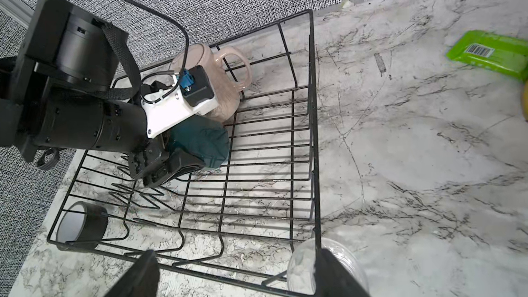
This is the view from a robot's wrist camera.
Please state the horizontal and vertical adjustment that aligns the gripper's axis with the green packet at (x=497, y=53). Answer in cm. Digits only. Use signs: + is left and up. [-33.1, 4.2]
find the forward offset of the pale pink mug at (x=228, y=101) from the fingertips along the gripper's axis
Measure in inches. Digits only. 13.1
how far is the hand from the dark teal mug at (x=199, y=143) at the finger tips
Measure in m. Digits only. 0.235
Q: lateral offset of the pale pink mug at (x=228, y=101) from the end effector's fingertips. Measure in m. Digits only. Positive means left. 0.015
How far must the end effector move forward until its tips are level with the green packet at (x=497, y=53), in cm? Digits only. 24.6
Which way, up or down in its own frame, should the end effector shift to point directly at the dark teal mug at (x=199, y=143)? down
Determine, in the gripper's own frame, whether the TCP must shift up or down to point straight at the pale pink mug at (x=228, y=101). down
